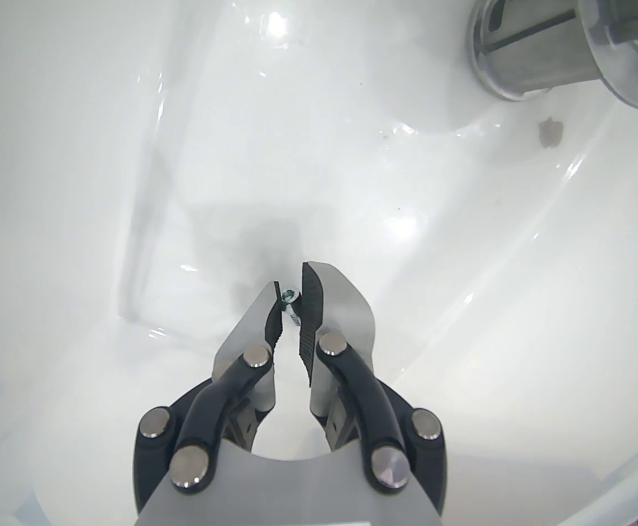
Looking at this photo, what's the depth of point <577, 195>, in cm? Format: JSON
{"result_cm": 13}
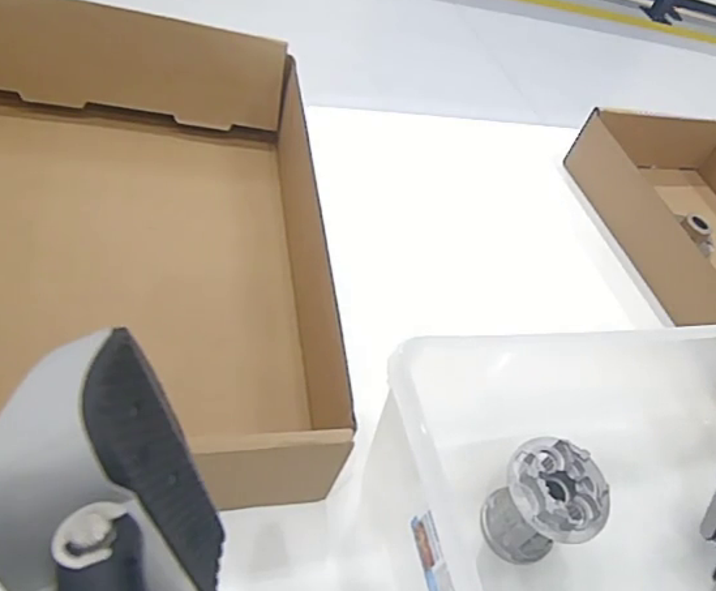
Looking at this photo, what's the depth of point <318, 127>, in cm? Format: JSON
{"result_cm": 55}
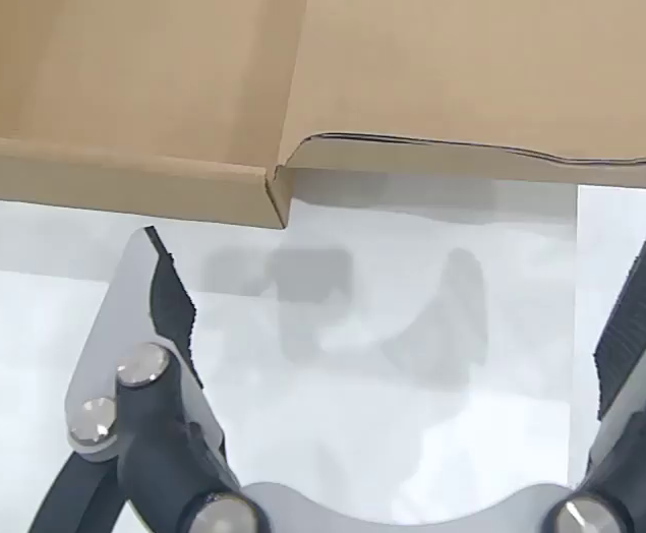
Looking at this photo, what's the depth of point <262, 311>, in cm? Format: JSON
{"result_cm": 24}
